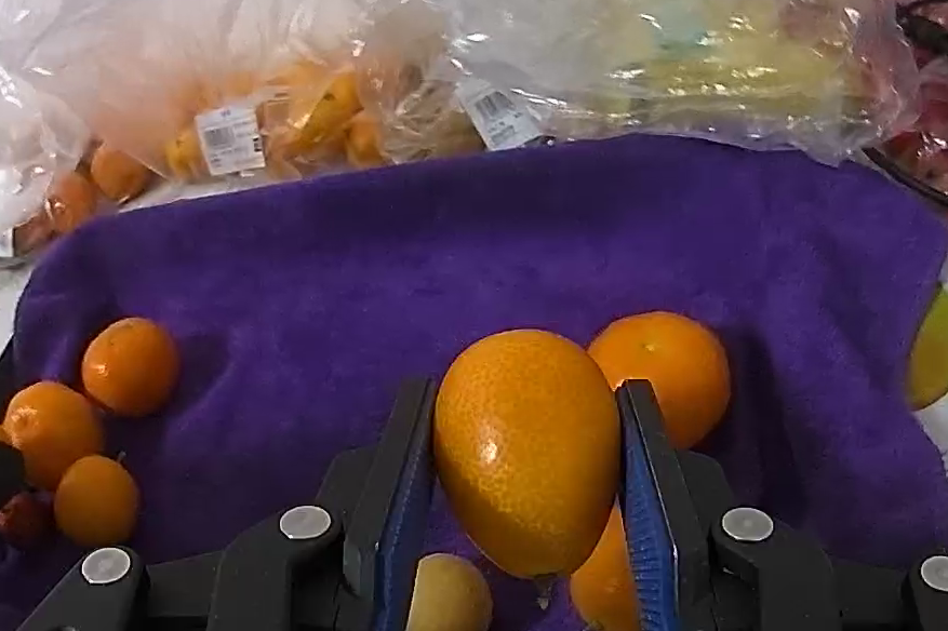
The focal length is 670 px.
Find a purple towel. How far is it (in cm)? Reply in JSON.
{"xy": [299, 300], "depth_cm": 26.3}
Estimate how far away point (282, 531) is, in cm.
7.4
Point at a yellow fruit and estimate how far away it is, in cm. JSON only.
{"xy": [528, 437], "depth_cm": 9.9}
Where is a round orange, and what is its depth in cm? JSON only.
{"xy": [666, 349], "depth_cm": 17.0}
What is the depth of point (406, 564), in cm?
8.0
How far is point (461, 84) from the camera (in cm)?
27.9
